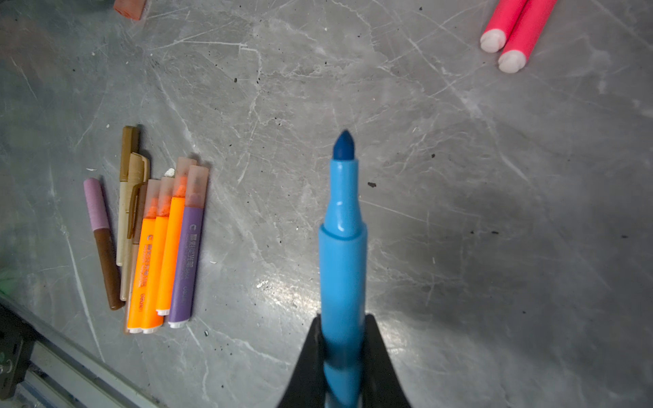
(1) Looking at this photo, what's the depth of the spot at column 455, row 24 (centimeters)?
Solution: The depth is 16.7 centimetres.
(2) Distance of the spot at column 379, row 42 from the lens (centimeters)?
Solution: Roughly 18.2 centimetres from the viewpoint.
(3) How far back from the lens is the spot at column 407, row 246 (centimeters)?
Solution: Looks like 16.0 centimetres.
